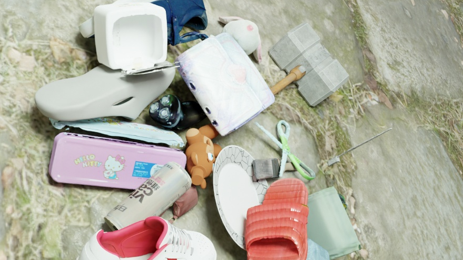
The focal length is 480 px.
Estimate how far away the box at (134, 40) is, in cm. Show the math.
Edge pixels: (94, 36), (167, 36)
Physical size across the line of sight ≈ 11.3 cm
Size in the image = 167 - 94 = 73 px
Depth = focal length * physical size / size in the image = 480 * 11.3 / 73 = 74.3 cm
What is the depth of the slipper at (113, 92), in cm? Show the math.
Edge pixels: (35, 93), (166, 89)
Physical size across the line of sight ≈ 21.0 cm
Size in the image = sqrt((166 - 35)^2 + (93 - 89)^2) = 131 px
Depth = focal length * physical size / size in the image = 480 * 21.0 / 131 = 76.9 cm
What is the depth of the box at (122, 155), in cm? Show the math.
Edge pixels: (52, 149), (185, 162)
Physical size across the line of sight ≈ 21.3 cm
Size in the image = sqrt((185 - 52)^2 + (162 - 149)^2) = 134 px
Depth = focal length * physical size / size in the image = 480 * 21.3 / 134 = 76.3 cm
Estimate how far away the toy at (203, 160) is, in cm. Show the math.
Edge pixels: (203, 125), (203, 188)
Physical size across the line of sight ≈ 10.6 cm
Size in the image = 188 - 125 = 63 px
Depth = focal length * physical size / size in the image = 480 * 10.6 / 63 = 80.8 cm
